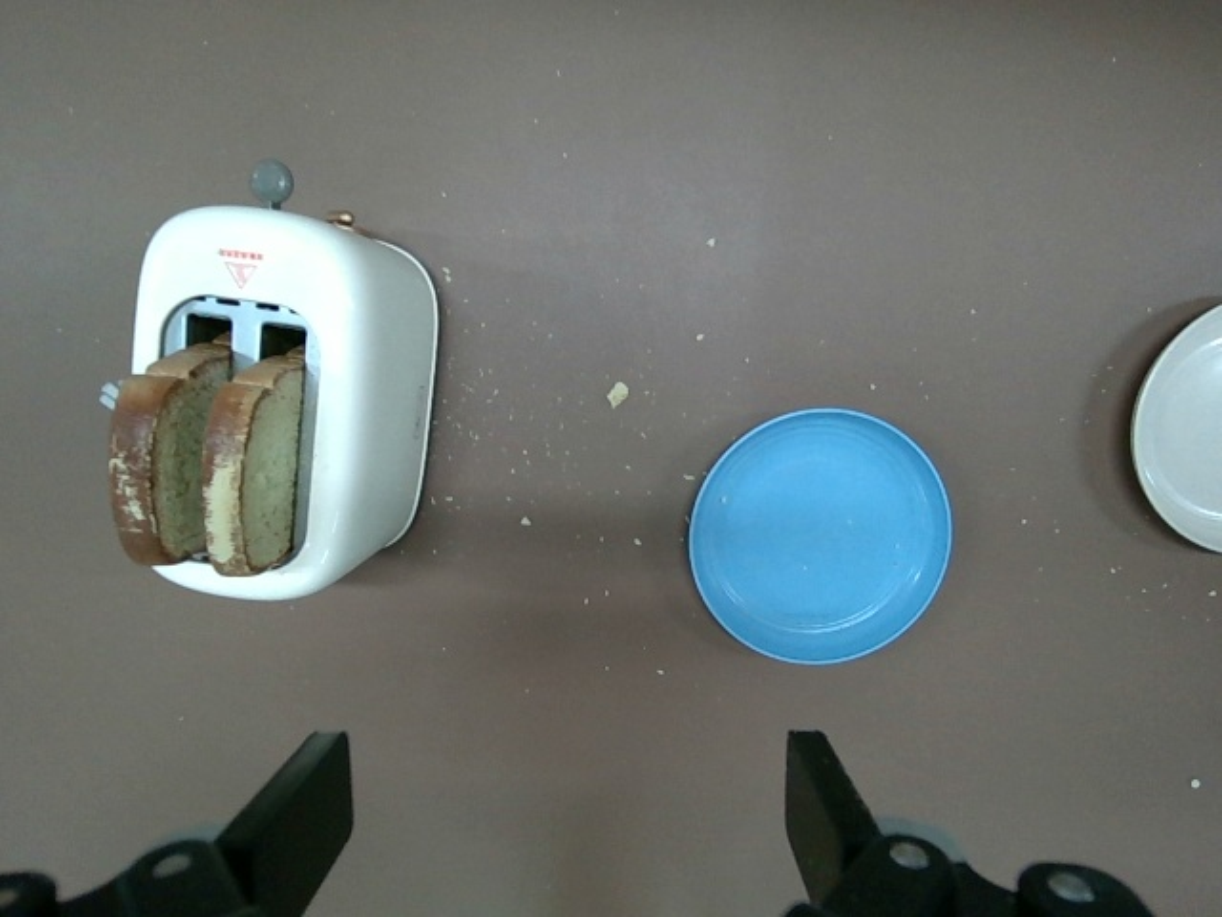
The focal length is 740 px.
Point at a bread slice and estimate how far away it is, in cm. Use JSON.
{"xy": [159, 419], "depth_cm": 34.2}
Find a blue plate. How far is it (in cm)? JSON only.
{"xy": [821, 516], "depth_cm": 57.1}
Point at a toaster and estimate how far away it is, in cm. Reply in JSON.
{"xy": [281, 281], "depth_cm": 39.5}
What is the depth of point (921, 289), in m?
0.548
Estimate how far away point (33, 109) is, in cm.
53.2
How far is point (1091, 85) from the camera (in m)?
0.524
